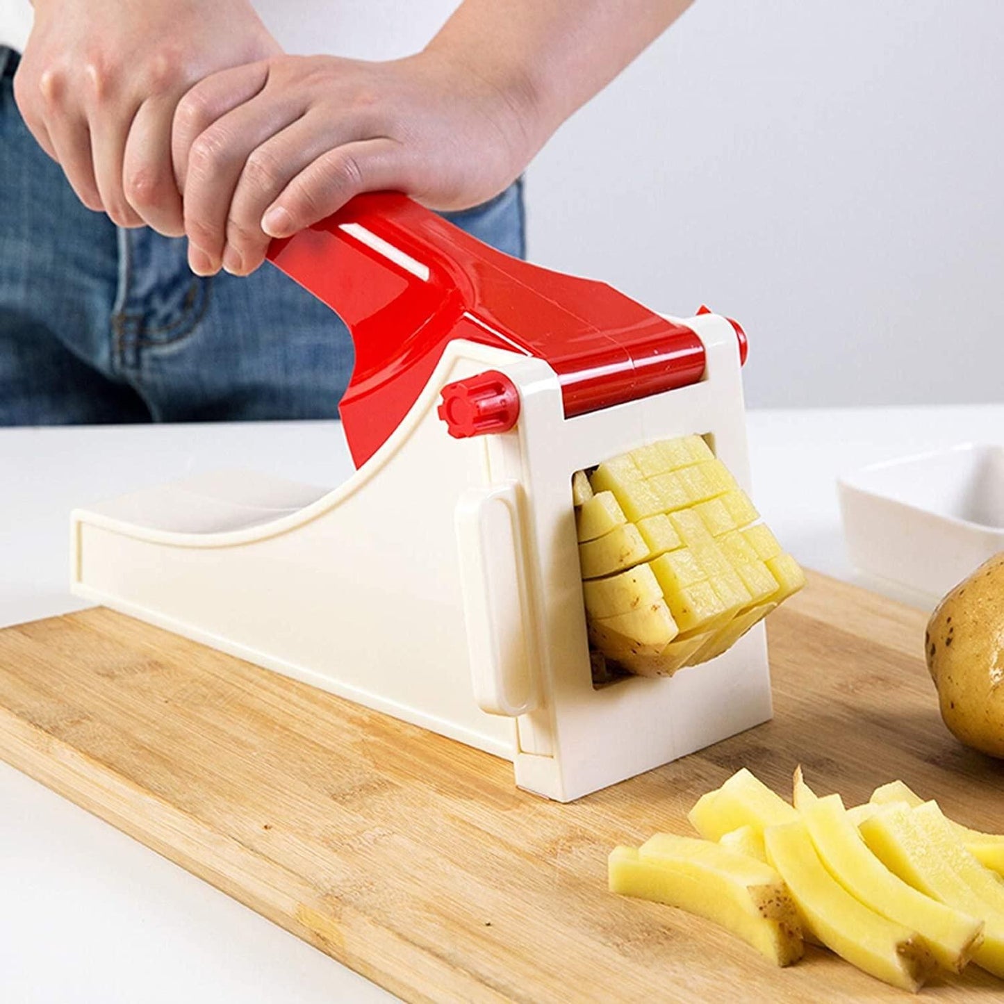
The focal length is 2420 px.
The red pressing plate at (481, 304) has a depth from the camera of 29.0 in.
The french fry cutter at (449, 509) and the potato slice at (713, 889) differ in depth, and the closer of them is the potato slice.
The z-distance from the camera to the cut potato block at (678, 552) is 27.6 in.
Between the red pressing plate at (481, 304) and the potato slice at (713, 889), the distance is 7.9 in.
